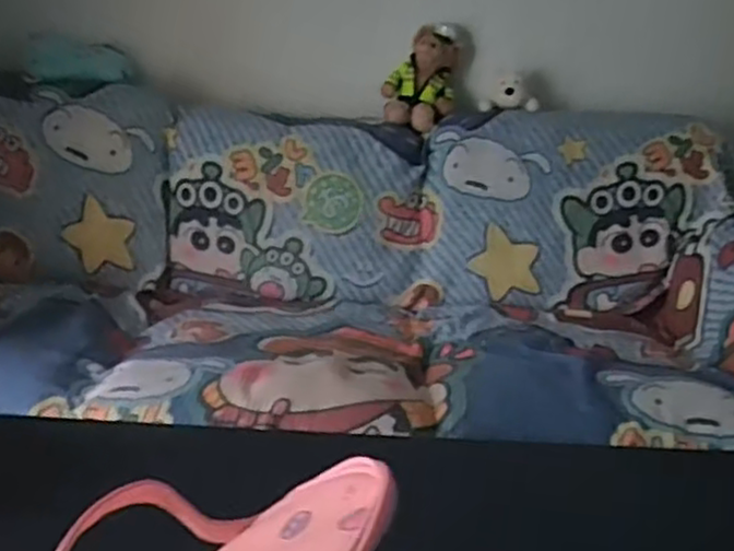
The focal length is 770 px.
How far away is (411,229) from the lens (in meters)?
1.720

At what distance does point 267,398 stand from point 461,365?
1.301 ft

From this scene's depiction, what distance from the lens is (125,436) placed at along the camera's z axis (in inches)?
29.25

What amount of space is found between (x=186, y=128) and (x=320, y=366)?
2.181ft

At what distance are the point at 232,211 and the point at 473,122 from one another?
1.885 ft

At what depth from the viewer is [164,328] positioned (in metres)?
1.552

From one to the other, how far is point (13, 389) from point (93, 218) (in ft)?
1.756

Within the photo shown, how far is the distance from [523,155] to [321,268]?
1.670 feet

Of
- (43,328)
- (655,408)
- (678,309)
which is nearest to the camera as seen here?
(655,408)

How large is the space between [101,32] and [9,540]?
1459mm

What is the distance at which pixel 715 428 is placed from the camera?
4.108ft

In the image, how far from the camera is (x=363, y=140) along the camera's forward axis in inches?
66.29

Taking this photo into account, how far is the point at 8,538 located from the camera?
0.664m

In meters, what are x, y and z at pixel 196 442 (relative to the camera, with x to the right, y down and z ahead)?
(-0.173, 0.169, 0.780)

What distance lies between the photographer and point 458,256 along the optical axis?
5.641ft

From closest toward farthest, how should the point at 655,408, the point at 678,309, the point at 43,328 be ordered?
the point at 655,408 < the point at 43,328 < the point at 678,309

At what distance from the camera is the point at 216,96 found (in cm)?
208.8

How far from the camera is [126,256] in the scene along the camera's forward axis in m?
1.717

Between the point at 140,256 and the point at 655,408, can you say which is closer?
the point at 655,408

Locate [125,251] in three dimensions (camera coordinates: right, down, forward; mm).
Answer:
(-539, -52, 1714)

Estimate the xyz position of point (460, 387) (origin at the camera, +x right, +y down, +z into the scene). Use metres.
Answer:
(0.166, 0.199, 1.369)

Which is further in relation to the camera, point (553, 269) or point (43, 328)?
point (553, 269)
